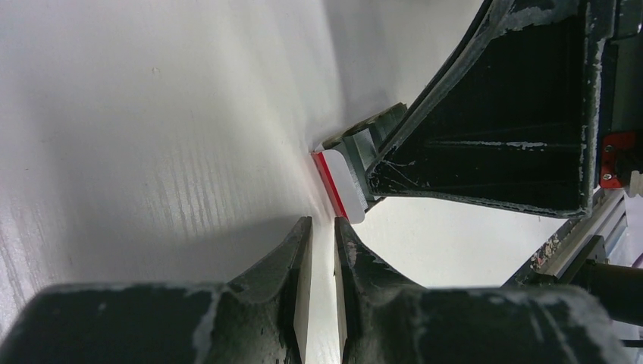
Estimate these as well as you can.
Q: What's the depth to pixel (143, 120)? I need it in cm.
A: about 11.3 cm
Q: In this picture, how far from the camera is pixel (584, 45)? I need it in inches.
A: about 3.3 in
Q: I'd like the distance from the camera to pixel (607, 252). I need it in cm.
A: about 49.5 cm
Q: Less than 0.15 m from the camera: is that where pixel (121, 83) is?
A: yep
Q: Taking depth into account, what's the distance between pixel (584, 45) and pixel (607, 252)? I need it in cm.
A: about 56.5 cm
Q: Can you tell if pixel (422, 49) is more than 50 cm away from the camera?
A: nope
